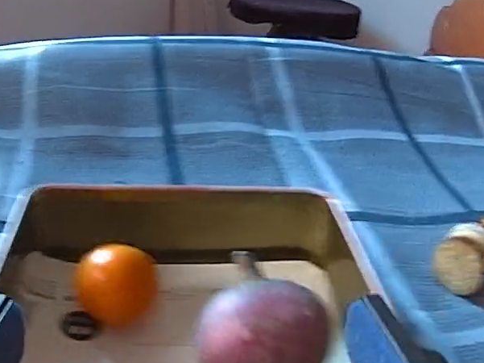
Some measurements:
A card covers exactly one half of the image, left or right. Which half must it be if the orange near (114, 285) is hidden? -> left
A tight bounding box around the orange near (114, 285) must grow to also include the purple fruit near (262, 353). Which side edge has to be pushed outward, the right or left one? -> right
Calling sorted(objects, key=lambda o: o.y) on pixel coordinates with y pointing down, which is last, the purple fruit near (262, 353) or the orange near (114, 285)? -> the purple fruit
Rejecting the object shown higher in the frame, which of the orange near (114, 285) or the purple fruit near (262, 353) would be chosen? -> the purple fruit
